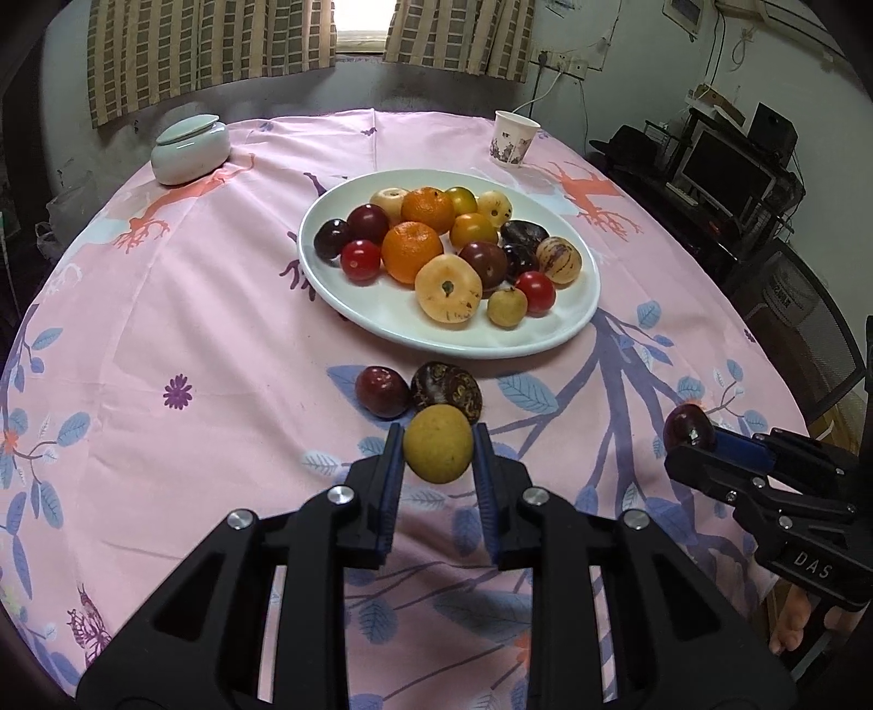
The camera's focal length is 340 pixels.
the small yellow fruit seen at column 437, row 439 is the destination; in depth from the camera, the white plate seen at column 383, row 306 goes closer
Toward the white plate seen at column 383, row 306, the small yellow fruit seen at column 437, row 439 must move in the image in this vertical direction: up.
